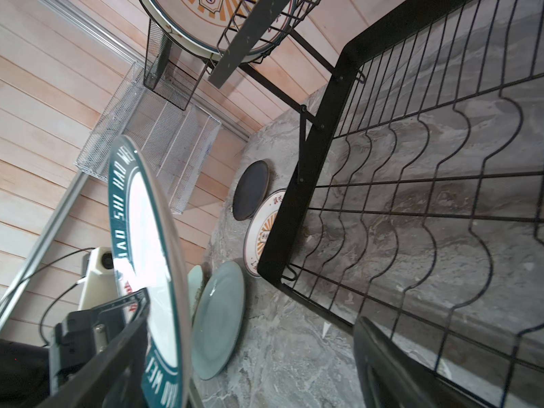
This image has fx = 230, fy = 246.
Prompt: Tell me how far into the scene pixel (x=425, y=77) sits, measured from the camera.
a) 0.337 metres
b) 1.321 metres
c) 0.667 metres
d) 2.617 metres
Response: a

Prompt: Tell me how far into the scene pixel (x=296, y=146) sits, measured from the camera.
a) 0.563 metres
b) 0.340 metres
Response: a

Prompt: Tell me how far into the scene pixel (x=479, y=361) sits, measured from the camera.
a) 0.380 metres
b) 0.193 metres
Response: b

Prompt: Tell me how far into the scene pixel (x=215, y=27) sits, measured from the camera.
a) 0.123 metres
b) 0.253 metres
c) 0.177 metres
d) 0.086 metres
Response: b

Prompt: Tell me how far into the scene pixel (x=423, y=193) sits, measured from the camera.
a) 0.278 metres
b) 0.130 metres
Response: a

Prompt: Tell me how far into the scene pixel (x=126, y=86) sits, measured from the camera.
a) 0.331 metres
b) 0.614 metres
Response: b

